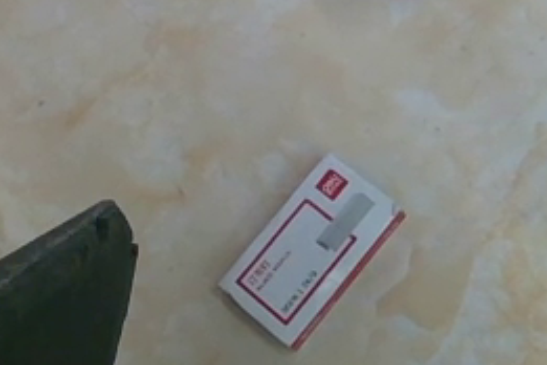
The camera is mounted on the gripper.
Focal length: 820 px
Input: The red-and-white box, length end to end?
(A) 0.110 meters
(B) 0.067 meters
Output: B
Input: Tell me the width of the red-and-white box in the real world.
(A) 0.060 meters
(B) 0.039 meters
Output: B
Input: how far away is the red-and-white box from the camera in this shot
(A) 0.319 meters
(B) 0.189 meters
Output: A
